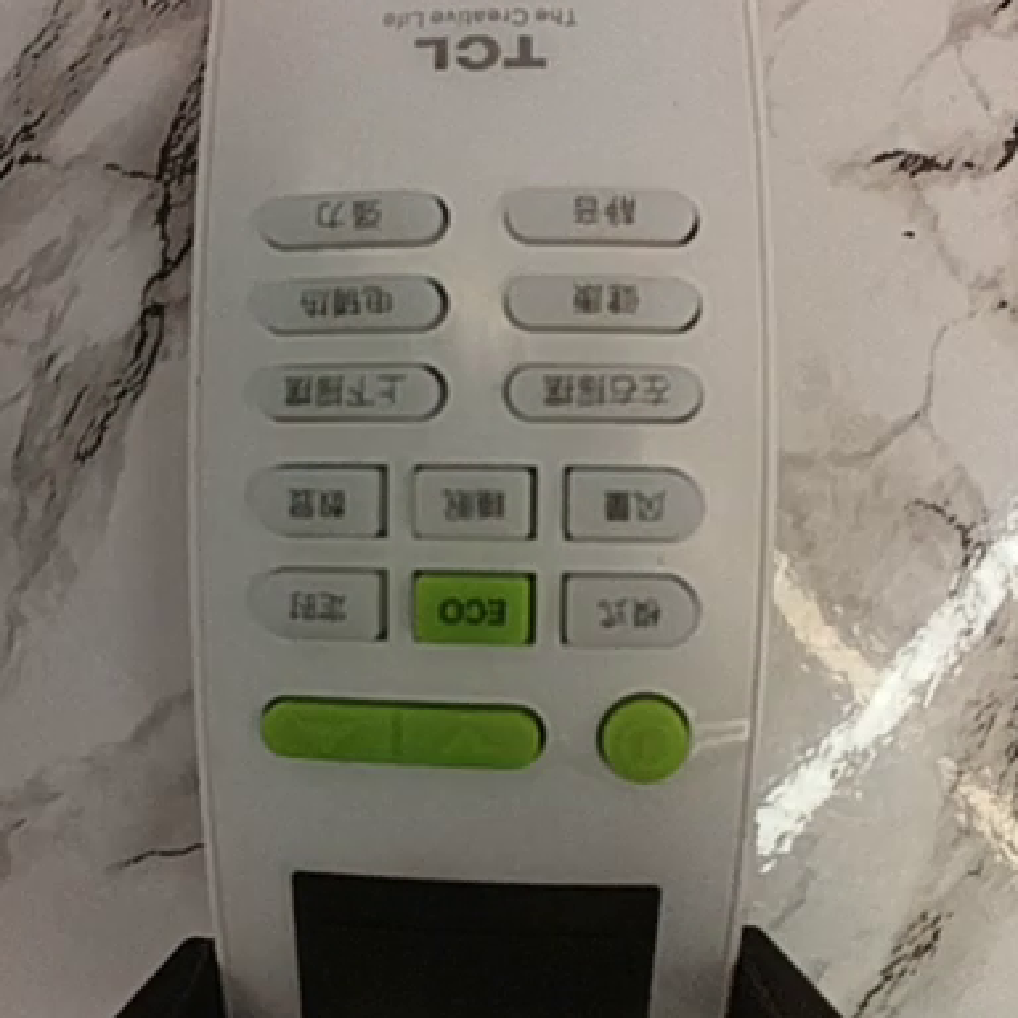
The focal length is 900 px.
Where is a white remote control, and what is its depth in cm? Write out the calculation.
Position in the image: (483, 430)
Opposite edges: (194, 516), (770, 516)
Size in the image = 770 - 194 = 576 px
Physical size ≈ 5.1 cm
Distance from the camera = focal length × physical size / size in the image = 900 × 5.1 / 576 = 8.0 cm
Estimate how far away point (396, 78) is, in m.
0.075
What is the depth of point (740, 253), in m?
0.073
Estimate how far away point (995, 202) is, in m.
0.091
